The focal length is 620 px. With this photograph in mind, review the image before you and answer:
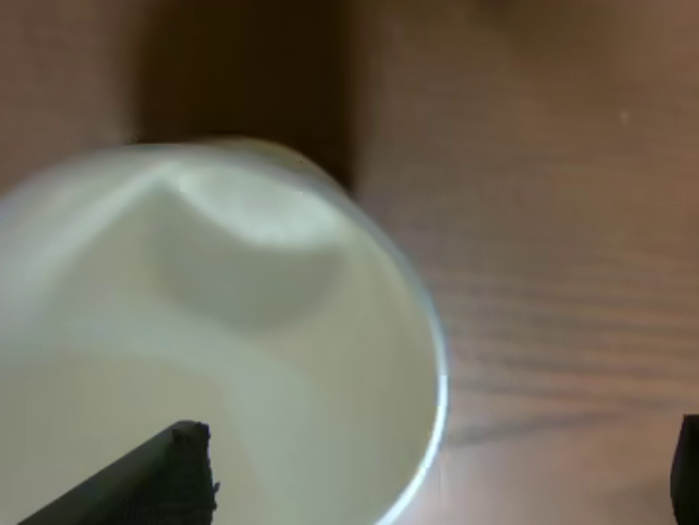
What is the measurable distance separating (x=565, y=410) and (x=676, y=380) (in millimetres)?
41

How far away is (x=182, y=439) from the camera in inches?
3.79

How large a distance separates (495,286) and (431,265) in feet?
0.070

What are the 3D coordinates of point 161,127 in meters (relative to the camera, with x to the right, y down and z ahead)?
(-0.048, -0.035, 0.167)

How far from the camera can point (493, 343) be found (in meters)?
0.193

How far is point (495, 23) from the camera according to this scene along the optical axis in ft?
0.534

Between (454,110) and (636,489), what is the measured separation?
0.496 feet

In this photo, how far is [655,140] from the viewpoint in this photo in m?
0.176

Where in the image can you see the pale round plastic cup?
[177,345]

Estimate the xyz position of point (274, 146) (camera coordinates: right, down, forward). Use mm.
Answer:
(-19, -31, 169)

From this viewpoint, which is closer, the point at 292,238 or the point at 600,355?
the point at 292,238

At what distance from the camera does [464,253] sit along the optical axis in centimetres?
18.3

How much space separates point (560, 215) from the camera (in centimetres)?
18.1

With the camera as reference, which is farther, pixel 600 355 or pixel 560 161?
pixel 600 355

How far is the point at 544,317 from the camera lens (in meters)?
0.191

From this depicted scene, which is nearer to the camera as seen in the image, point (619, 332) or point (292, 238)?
point (292, 238)

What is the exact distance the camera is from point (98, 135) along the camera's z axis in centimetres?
16.6
